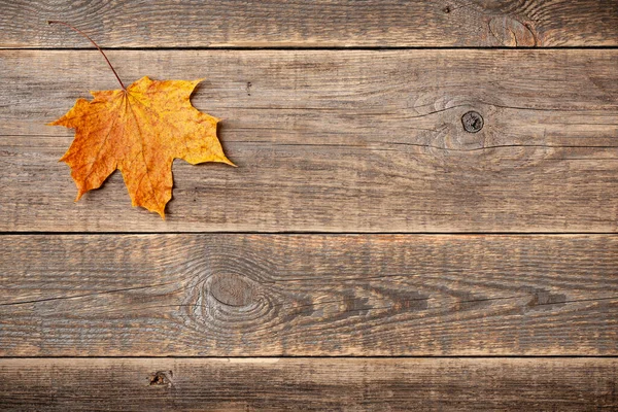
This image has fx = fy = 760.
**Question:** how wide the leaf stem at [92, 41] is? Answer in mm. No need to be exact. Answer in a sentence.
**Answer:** I'd estimate 2 millimetres.

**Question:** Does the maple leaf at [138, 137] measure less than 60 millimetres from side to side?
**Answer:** no

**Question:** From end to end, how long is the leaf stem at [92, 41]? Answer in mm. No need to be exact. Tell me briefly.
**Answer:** About 71 millimetres, I think.

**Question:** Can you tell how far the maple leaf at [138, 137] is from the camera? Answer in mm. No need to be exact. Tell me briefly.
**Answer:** Roughly 506 millimetres from the viewpoint.

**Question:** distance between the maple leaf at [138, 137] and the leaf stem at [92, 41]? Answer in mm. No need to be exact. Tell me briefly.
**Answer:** Estimated: 79 millimetres.

